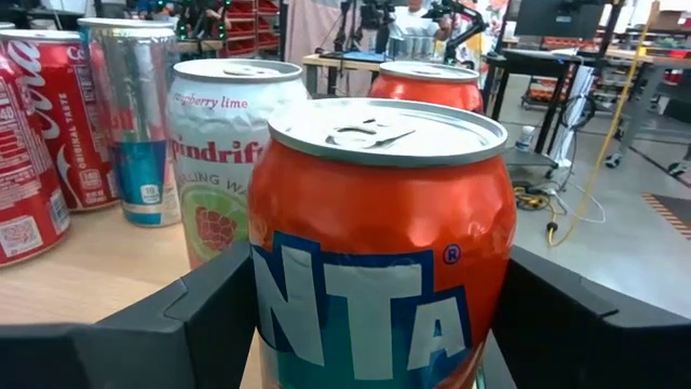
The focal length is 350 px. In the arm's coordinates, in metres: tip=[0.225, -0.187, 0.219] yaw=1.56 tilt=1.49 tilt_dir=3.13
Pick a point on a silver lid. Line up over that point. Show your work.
Silver lid: pixel (380, 121)
Where the gripper would land: (377, 251)
Error right in the picture ≈ -0.004 m
Error up in the picture ≈ -0.012 m (measured in the arm's xy plane; from this camera angle, the point appears above the landing spot)
Picture right, in the arm's axes = (cos(yaw), sin(yaw)) = (cos(1.56), sin(1.56)) = (0.011, 1.000)
Picture up, in the arm's axes = (-sin(yaw), cos(yaw)) = (-1.000, 0.011)
Move = error right × picture right + error up × picture up = -0.004 × (0.011, 1.000) + (-0.012) × (-1.000, 0.011) = (0.012, -0.004) m
Goal = tip + move = (0.225, -0.187) + (0.012, -0.004) = (0.237, -0.191) m
Distance to move = √(0.012² + (-0.004)²) = 0.013 m
Lined up before the move (within 0.02 m)? 0.013 < 0.02, so yes
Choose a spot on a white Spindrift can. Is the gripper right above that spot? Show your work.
White Spindrift can: pixel (225, 151)
Where the gripper would land: (377, 251)
Error right in the picture ≈ -0.057 m
Error up in the picture ≈ 0.039 m
Picture right, in the arm's axes = (cos(yaw), sin(yaw)) = (cos(1.56), sin(1.56)) = (0.011, 1.000)
Picture up, in the arm's axes = (-sin(yaw), cos(yaw)) = (-1.000, 0.011)
Move = error right × picture right + error up × picture up = -0.057 × (0.011, 1.000) + 0.039 × (-1.000, 0.011) = (-0.040, -0.057) m
Goal = tip + move = (0.225, -0.187) + (-0.040, -0.057) = (0.185, -0.244) m
Distance to move = √((-0.040)² + (-0.057)²) = 0.070 m
Lined up (within 0.02 m)? 0.070 ≥ 0.02, so no
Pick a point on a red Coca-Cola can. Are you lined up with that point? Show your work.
Red Coca-Cola can: pixel (31, 141)
Where the gripper would land: (377, 251)
Error right in the picture ≈ -0.187 m
Error up in the picture ≈ 0.097 m
Picture right, in the arm's axes = (cos(yaw), sin(yaw)) = (cos(1.56), sin(1.56)) = (0.011, 1.000)
Picture up, in the arm's axes = (-sin(yaw), cos(yaw)) = (-1.000, 0.011)
Move = error right × picture right + error up × picture up = -0.187 × (0.011, 1.000) + 0.097 × (-1.000, 0.011) = (-0.099, -0.186) m
Goal = tip + move = (0.225, -0.187) + (-0.099, -0.186) = (0.126, -0.373) m
Distance to move = √((-0.099)² + (-0.186)²) = 0.211 m
Lined up (within 0.02 m)? 0.211 ≥ 0.02, so no
